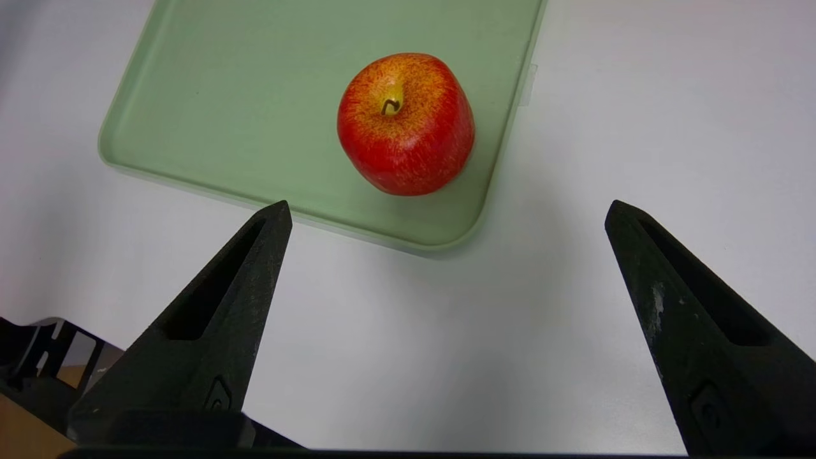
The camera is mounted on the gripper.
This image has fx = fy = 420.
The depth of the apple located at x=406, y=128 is 21 centimeters.
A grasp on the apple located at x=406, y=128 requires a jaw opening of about 7 centimeters.
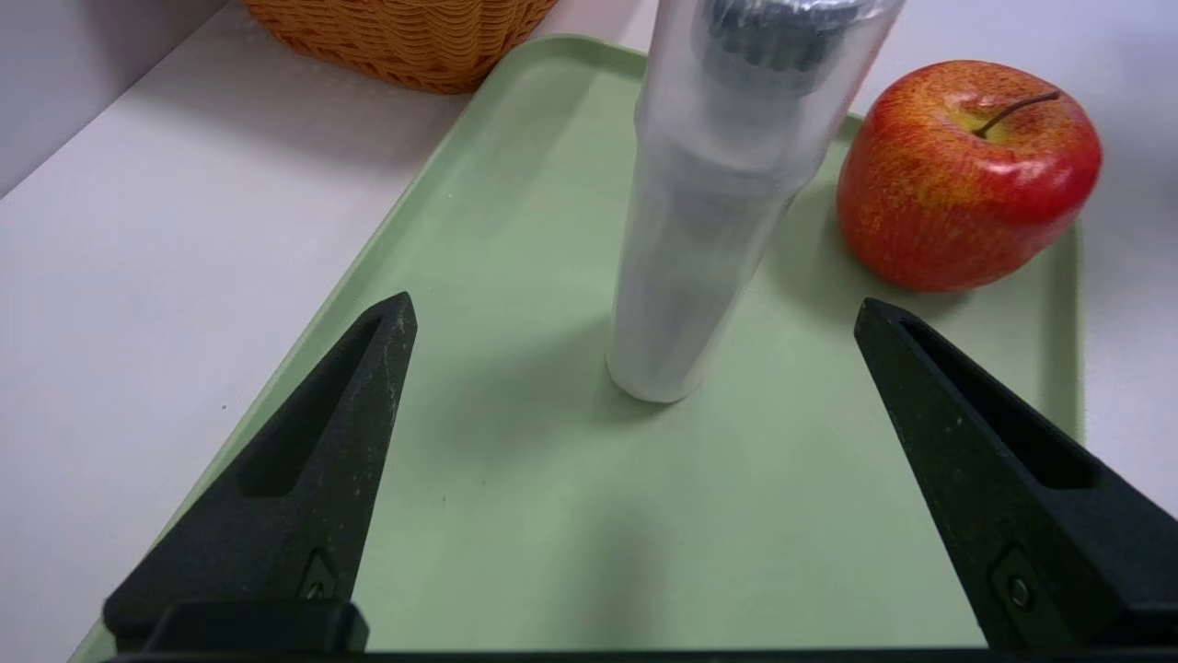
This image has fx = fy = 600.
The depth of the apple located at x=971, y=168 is 18 centimeters.
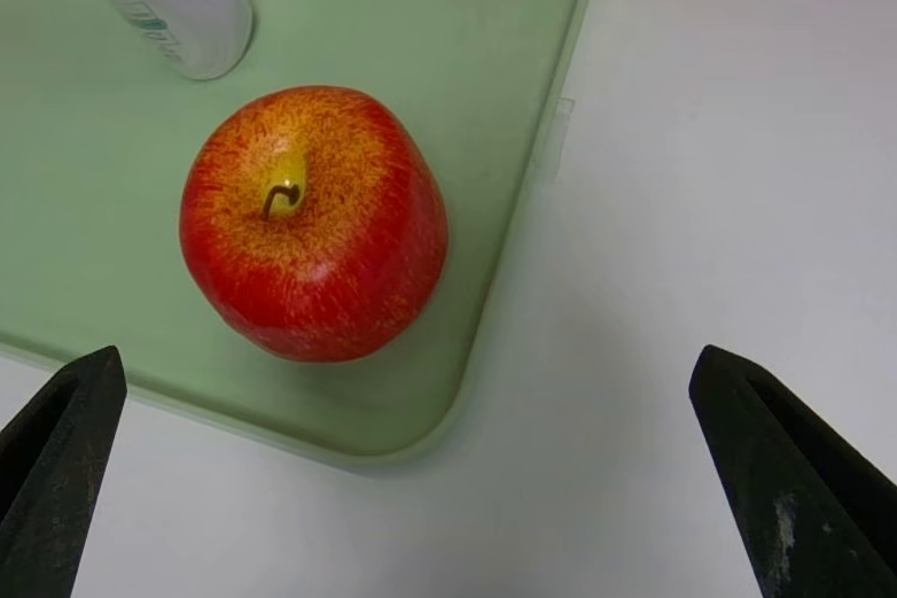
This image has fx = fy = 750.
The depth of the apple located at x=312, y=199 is 20 centimeters.
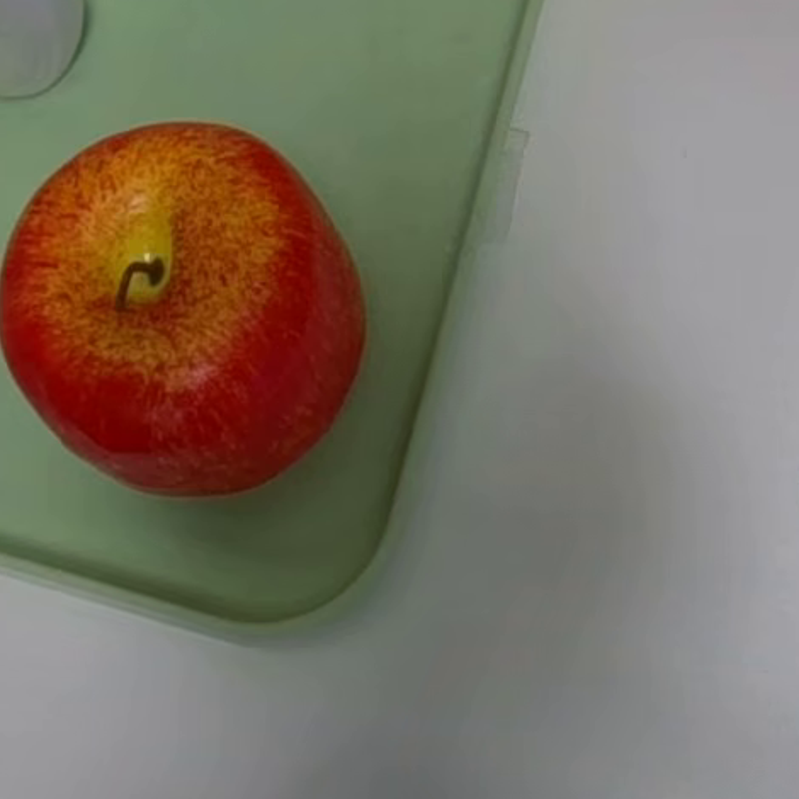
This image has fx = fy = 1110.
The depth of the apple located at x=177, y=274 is 22 centimeters.
